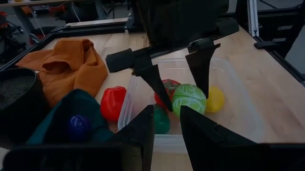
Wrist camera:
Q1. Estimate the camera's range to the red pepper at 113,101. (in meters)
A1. 0.251

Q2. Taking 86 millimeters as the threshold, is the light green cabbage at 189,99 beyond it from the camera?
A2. yep

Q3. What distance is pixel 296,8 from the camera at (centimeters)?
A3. 55.1

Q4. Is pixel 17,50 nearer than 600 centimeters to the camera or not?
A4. yep

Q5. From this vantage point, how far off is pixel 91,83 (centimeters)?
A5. 33.6

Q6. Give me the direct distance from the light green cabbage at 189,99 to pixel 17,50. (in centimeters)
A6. 360.5

